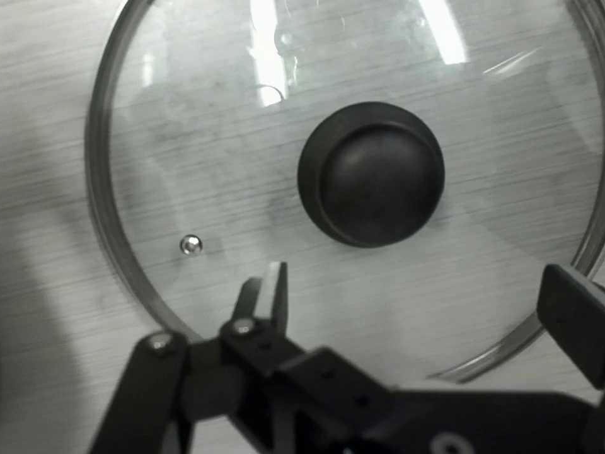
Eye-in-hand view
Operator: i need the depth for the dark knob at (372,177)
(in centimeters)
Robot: 17.3 centimeters, roughly.
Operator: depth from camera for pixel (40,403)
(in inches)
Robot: Somewhere near 10.1 inches.
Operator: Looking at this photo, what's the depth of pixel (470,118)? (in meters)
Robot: Approximately 0.213 meters.
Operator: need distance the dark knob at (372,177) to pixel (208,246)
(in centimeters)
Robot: I'd say 9.7 centimeters.
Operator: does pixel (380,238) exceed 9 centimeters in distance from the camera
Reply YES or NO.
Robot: YES.
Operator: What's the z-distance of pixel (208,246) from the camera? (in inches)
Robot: That's 9.1 inches.
